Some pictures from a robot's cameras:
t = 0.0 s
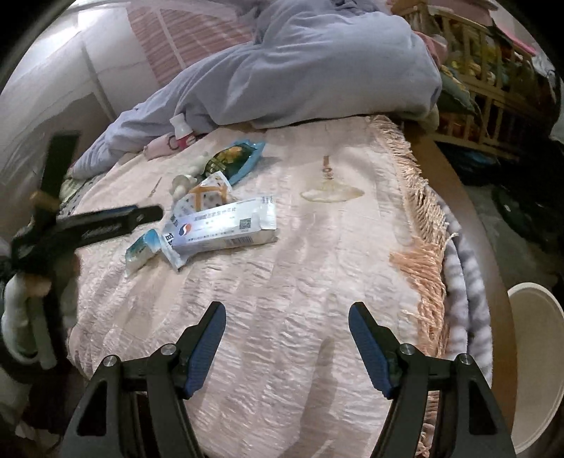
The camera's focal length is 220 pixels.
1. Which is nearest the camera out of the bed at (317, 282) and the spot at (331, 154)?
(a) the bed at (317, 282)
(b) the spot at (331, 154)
(a)
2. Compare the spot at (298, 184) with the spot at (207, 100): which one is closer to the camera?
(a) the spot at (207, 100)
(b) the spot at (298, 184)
(b)
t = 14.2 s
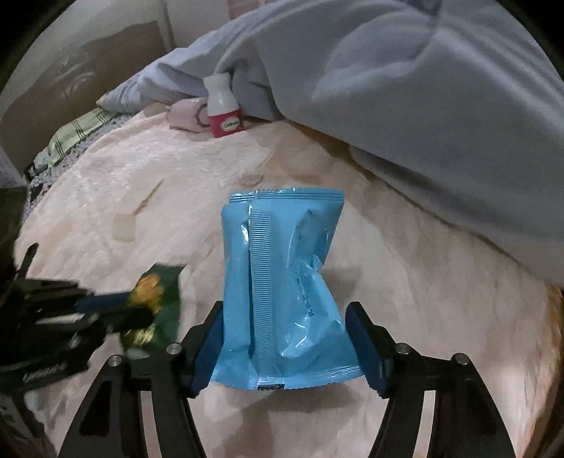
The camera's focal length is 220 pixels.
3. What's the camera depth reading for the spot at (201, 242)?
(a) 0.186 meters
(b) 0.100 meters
(a)
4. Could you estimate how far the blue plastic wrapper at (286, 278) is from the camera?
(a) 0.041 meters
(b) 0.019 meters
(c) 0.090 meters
(c)
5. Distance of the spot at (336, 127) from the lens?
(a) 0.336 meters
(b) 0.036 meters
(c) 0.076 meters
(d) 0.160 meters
(d)
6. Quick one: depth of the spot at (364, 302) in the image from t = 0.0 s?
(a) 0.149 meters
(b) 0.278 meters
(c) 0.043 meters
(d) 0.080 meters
(a)
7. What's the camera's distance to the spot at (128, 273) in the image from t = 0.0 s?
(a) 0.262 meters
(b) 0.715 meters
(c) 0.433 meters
(a)
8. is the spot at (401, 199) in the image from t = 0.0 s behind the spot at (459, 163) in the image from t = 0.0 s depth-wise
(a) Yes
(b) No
(b)
